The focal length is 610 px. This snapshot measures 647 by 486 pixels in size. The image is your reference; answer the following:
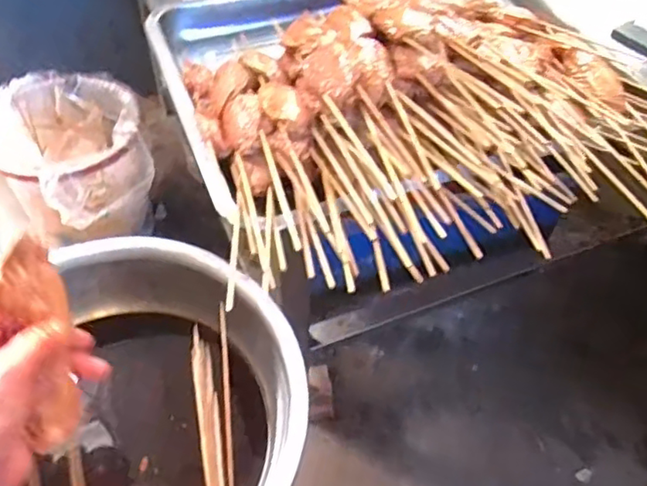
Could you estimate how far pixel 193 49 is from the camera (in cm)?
64.5

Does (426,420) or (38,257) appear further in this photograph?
(426,420)

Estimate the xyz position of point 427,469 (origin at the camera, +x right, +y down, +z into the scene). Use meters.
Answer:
(0.147, 0.320, 0.861)

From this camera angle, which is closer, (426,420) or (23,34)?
(426,420)

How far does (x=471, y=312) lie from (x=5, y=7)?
1.003 meters

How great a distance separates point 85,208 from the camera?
35.95 inches

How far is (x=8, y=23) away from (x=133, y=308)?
757mm

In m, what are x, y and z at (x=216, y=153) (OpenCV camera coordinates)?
(-0.086, -0.072, 0.489)

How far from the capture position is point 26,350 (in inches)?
15.46

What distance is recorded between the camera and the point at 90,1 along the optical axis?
114.5cm

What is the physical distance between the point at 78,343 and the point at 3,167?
0.616m

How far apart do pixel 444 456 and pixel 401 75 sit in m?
0.596

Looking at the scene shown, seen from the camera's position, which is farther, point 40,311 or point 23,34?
point 23,34

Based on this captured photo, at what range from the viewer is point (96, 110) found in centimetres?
98.6

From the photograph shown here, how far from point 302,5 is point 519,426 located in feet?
2.246

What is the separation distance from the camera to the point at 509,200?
43.9cm

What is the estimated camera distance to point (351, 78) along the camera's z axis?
45.1cm

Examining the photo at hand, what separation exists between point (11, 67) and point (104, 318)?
73.2 centimetres

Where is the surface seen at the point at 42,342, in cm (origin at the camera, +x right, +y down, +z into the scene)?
(-18.3, 6.5, 40.2)

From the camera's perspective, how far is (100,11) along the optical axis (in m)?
1.154

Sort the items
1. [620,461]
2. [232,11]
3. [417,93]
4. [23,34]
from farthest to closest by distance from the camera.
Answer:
[23,34]
[620,461]
[232,11]
[417,93]

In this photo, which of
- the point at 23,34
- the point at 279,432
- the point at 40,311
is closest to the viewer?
the point at 40,311

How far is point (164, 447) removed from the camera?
23.97 inches
